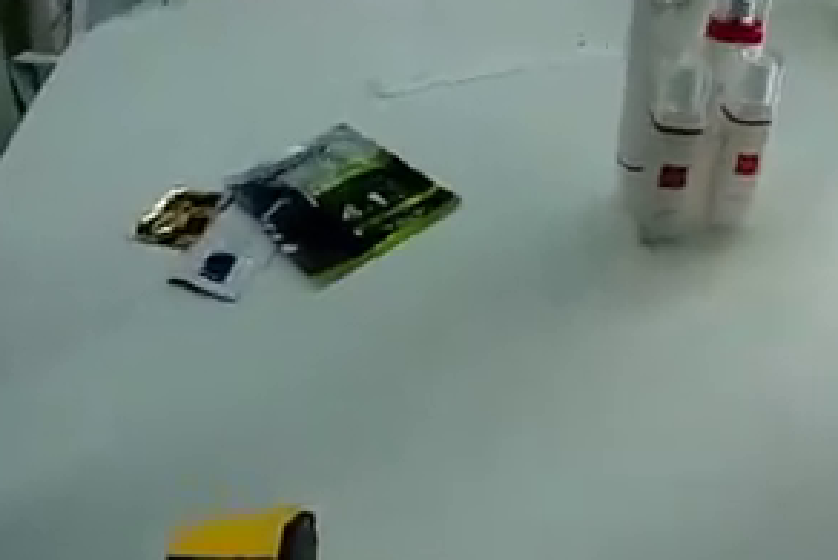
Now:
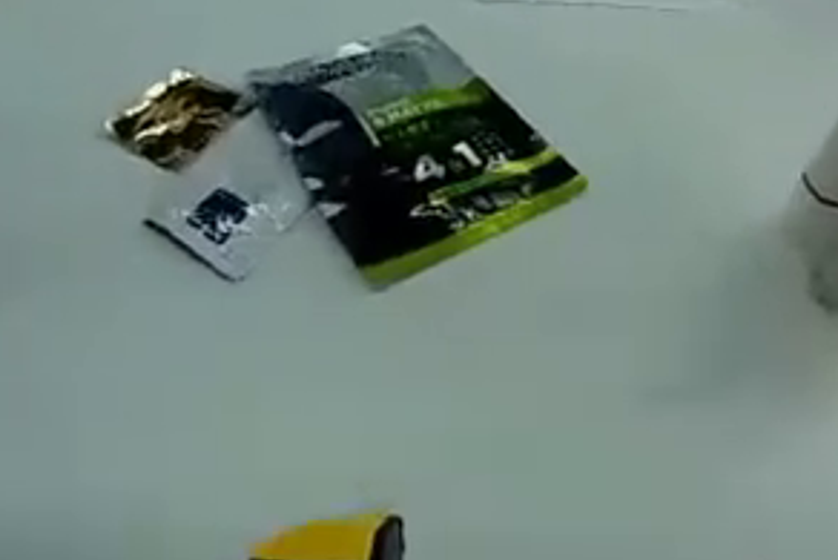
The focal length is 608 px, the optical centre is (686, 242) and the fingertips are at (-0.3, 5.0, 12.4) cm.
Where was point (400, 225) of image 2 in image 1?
[336, 249]
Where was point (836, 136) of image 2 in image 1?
[624, 117]
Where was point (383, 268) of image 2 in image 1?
[326, 274]
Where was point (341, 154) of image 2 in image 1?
[293, 216]
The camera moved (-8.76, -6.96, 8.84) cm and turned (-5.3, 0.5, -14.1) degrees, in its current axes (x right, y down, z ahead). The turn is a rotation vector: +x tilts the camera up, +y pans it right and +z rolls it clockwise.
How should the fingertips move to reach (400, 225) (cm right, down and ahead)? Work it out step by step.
In image 1: (336, 249)
Lens distortion: too large to triangulate
Estimated depth ≈ 22.7 cm
Right of the camera ≈ -11.6 cm
Down from the camera ≈ -0.7 cm
Offset = (right, down, depth) - fingertips = (-11.6, -0.7, 22.7) - (-0.3, 5.0, 12.4) = (-11.3, -5.7, 10.3) cm
Would the fingertips close on that exact spot? no
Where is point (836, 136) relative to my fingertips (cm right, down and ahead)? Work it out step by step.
In image 1: (624, 117)
Lens distortion: small
Corrected for the turn = (624, 117) rotated by (5.3, -0.5, 14.1) degrees = (657, 45)
Parallax in x = 657 - 836 = -179 px
Pixels from centre = 657 - 686 = -29 px
Depth = (focal length * move right - pixels from centre * move ahead) / parallax = (608 * (-8.76) - (-29) * 8.84) / (-179) = (-5326.08 - (-256.36)) / (-179) = -5069.72 / (-179) = 28.3 cm
Right of the camera ≈ 7.2 cm
Down from the camera ≈ -5.1 cm
Offset = (right, down, depth) - fingertips = (7.2, -5.1, 28.3) - (-0.3, 5.0, 12.4) = (7.5, -10.1, 15.9) cm
Would the fingertips close on that exact spot? no
